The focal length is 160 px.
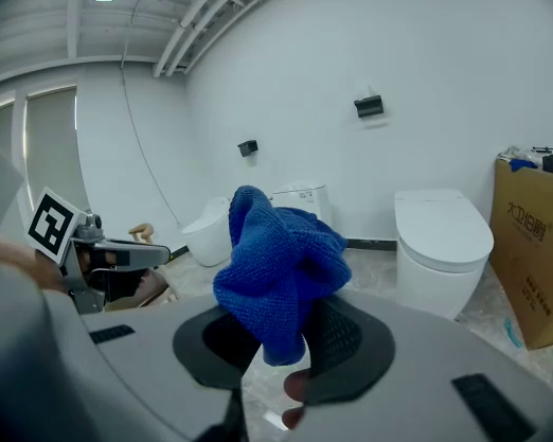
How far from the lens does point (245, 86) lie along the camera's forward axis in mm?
1270

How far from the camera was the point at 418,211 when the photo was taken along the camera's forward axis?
56.7cm

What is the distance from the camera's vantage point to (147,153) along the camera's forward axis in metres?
1.660

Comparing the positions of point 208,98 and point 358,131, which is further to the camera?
point 208,98

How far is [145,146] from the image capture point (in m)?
1.625

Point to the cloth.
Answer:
(279, 275)

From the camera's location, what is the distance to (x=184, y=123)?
6.399ft

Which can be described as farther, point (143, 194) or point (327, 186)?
point (143, 194)

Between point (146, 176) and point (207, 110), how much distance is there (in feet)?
3.714

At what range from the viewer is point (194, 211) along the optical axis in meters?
2.211

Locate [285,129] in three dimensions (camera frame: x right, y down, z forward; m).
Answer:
(0.069, -0.774, 1.235)

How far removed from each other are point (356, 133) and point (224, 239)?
149.1cm

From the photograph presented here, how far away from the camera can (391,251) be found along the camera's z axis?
107.7 centimetres

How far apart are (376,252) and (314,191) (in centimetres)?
73.0

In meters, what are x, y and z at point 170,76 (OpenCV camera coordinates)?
(-1.646, -2.095, 1.622)

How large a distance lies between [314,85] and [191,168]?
1.939m

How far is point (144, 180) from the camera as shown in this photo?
1677 mm

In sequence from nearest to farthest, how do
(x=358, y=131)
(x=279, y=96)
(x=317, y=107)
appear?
(x=358, y=131), (x=317, y=107), (x=279, y=96)
